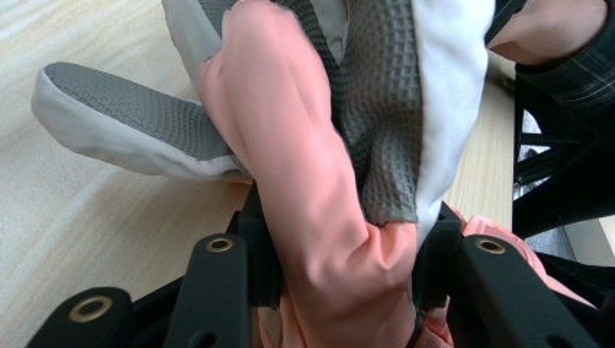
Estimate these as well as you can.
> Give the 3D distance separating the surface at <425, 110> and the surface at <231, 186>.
approx. 102 mm
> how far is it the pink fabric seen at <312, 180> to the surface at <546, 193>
approx. 489 mm
